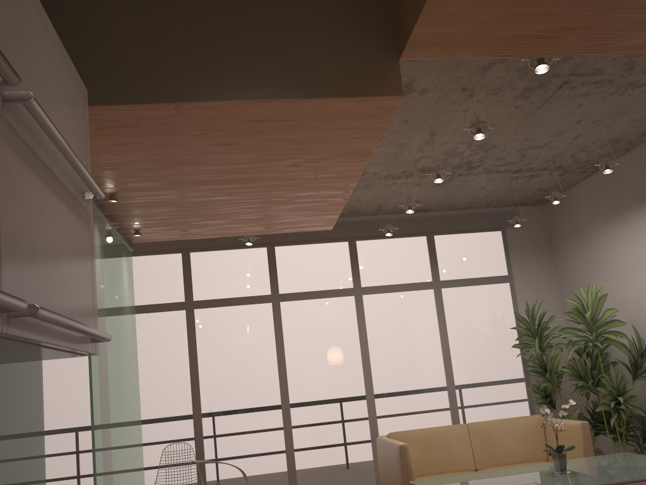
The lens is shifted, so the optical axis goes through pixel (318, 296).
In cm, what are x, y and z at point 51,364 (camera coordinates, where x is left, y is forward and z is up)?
(302, 628, -77)

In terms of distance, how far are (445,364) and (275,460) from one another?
2360 mm

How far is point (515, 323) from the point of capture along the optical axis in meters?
7.07

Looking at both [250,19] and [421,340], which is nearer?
[250,19]

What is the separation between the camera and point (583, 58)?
151 inches

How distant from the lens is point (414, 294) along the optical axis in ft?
22.8

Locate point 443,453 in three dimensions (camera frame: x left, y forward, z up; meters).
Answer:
(-1.20, 5.41, -1.52)

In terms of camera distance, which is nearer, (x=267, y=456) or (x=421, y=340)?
(x=267, y=456)

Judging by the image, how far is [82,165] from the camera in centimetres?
126

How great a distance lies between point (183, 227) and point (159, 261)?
2.69 meters

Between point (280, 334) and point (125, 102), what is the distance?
453 cm

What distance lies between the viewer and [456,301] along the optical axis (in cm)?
702

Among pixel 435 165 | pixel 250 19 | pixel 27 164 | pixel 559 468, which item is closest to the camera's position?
pixel 27 164

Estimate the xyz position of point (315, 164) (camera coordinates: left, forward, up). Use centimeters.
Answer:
(2, 317, 75)

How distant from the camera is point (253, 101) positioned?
2.41m

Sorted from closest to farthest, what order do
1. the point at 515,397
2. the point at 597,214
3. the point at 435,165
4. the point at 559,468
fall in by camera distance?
the point at 559,468 < the point at 435,165 < the point at 597,214 < the point at 515,397

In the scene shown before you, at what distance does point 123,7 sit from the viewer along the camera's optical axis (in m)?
2.39

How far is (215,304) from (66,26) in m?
4.45

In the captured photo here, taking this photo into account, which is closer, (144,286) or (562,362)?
(144,286)

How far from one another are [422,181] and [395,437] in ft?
8.85

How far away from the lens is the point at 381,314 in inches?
270

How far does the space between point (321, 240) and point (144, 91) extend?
183 inches

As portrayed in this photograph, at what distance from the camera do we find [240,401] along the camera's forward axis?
21.3 feet
